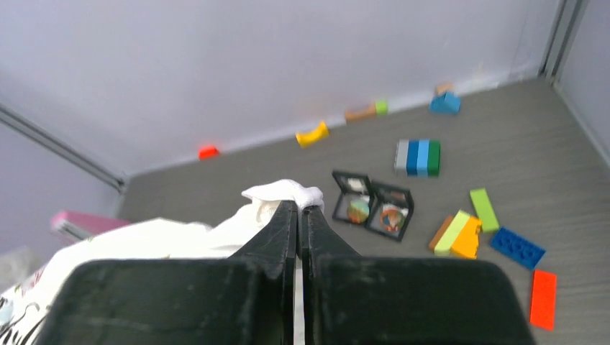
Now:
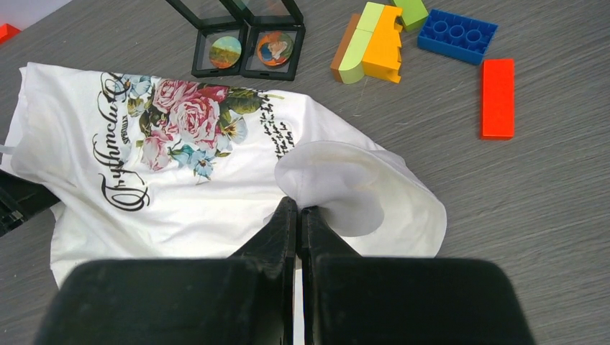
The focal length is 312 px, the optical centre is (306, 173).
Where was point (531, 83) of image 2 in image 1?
[569, 294]
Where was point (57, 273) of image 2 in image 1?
hidden
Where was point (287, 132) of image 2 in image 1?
hidden
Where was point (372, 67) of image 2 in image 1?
[457, 253]
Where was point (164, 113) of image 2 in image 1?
hidden
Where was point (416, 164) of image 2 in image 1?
hidden
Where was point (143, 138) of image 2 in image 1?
hidden
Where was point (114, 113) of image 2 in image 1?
hidden
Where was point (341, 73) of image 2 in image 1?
[435, 250]
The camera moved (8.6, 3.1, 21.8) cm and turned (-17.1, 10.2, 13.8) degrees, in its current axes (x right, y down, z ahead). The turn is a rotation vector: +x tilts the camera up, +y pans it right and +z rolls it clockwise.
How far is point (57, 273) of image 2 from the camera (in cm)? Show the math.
In image 1: hidden, so can't triangulate
Estimated depth ≈ 41.5 cm
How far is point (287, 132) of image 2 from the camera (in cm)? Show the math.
In image 1: hidden, so can't triangulate
Estimated depth ≈ 35.0 cm
